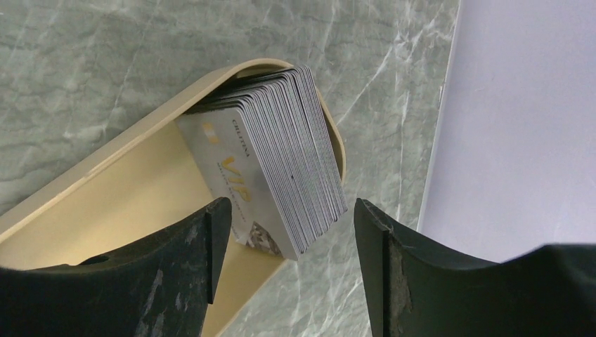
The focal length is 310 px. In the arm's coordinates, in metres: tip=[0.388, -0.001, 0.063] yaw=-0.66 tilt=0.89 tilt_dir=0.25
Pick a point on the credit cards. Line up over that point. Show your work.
Credit cards: pixel (292, 158)
Going straight down, the gripper lands at: (288, 203)
Error right in the picture ≈ 0.003 m
Error up in the picture ≈ 0.022 m
Picture right, in the arm's axes = (cos(yaw), sin(yaw)) = (cos(-0.66), sin(-0.66)) = (0.790, -0.613)
Picture up, in the arm's axes = (-sin(yaw), cos(yaw)) = (0.613, 0.790)
Move = error right × picture right + error up × picture up = 0.003 × (0.790, -0.613) + 0.022 × (0.613, 0.790) = (0.016, 0.016) m
Goal = tip + move = (0.388, -0.001) + (0.016, 0.016) = (0.404, 0.015) m
Distance to move = √(0.016² + 0.016²) = 0.023 m
Lined up before moving (within 0.02 m)? 0.023 ≥ 0.02, so no
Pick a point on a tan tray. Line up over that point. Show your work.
Tan tray: pixel (127, 190)
Going straight down, the gripper lands at: (288, 203)
Error right in the picture ≈ -0.063 m
Error up in the picture ≈ 0.006 m
Picture right, in the arm's axes = (cos(yaw), sin(yaw)) = (cos(-0.66), sin(-0.66)) = (0.790, -0.613)
Picture up, in the arm's axes = (-sin(yaw), cos(yaw)) = (0.613, 0.790)
Move = error right × picture right + error up × picture up = -0.063 × (0.790, -0.613) + 0.006 × (0.613, 0.790) = (-0.046, 0.043) m
Goal = tip + move = (0.388, -0.001) + (-0.046, 0.043) = (0.342, 0.042) m
Distance to move = √((-0.046)² + 0.043²) = 0.063 m
Lined up before moving (within 0.02 m)? 0.063 ≥ 0.02, so no
